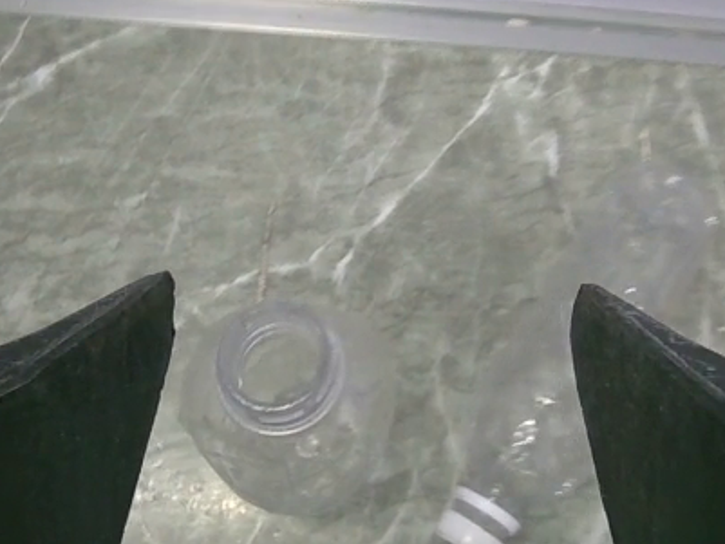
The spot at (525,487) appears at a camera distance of 0.35 m.
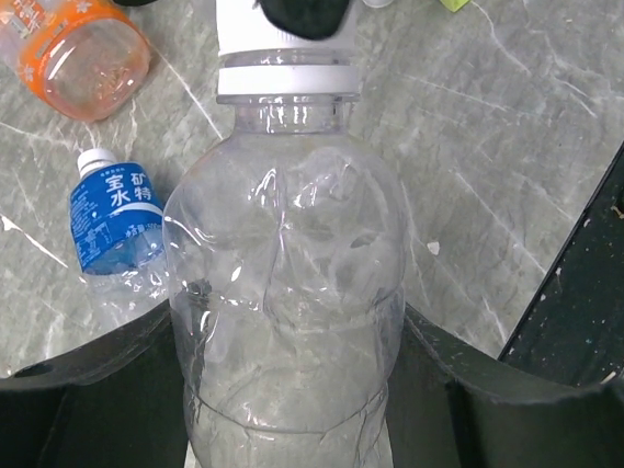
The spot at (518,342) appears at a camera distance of 0.28 m.
